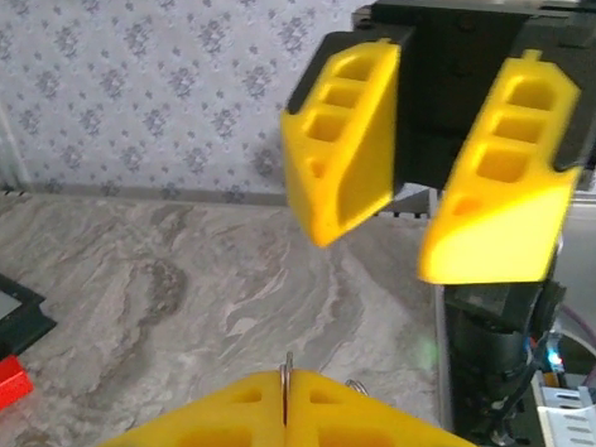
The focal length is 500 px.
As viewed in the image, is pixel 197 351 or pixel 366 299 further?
pixel 366 299

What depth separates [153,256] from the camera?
64.5cm

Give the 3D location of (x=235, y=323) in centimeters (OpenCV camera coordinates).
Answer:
(-6.9, 10.9, 54.0)

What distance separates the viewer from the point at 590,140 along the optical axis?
0.385ft

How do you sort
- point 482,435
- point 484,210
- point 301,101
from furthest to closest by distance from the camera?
point 482,435
point 301,101
point 484,210

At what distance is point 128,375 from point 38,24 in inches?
21.60

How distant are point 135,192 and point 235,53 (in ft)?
1.053

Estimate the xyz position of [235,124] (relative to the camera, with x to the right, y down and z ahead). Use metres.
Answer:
(-0.096, -0.151, 0.752)

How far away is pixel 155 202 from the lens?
0.758 m

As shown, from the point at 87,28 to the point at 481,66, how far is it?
699mm

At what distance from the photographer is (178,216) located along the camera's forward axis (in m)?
0.723

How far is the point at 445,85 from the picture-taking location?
169 mm

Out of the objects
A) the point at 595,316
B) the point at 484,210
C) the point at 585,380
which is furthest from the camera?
the point at 595,316

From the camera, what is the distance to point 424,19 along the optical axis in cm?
16.0

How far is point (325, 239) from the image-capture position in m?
0.132

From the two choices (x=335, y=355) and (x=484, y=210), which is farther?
(x=335, y=355)

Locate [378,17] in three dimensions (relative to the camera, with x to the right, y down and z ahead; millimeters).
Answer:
(27, -70, 167)

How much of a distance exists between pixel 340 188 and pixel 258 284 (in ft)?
1.547

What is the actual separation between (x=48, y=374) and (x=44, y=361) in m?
0.020

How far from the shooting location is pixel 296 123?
0.464ft

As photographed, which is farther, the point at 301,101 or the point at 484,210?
the point at 301,101

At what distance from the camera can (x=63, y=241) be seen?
0.686 metres

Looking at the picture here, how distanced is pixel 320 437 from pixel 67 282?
0.618 meters
